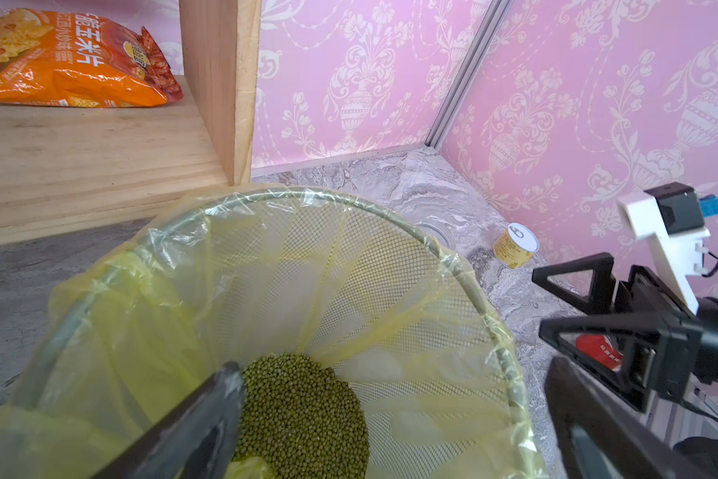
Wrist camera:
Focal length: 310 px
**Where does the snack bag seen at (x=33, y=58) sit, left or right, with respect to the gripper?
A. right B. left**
B. left

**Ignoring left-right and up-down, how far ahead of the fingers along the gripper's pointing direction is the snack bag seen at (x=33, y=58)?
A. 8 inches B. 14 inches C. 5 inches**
A. 8 inches

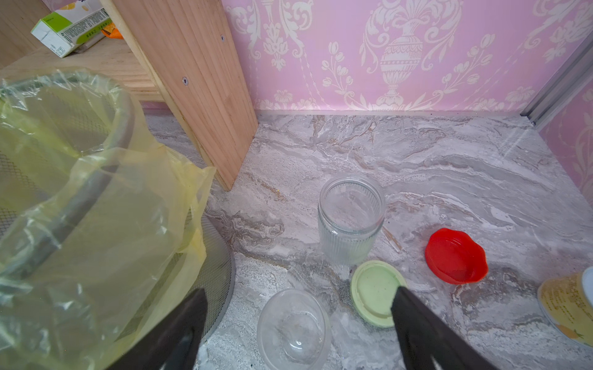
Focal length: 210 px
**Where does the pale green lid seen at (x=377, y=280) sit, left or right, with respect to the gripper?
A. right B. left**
A. right

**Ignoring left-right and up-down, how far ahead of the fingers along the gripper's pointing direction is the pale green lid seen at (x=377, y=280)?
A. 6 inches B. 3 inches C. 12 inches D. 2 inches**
A. 6 inches

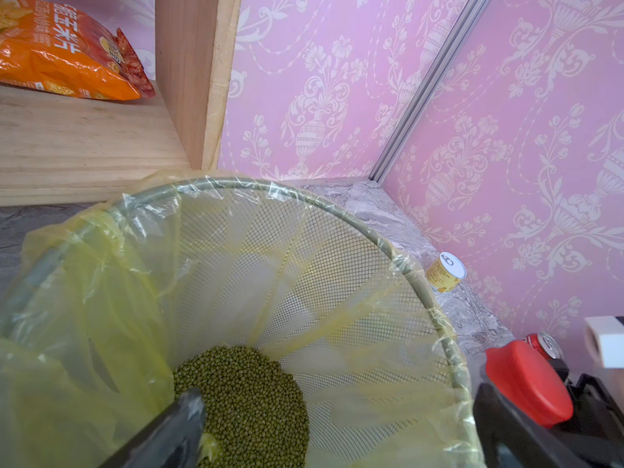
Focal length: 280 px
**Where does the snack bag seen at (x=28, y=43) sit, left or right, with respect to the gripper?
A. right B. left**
B. left

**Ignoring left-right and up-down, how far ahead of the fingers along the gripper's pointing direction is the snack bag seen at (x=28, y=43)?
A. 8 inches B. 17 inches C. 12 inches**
A. 8 inches

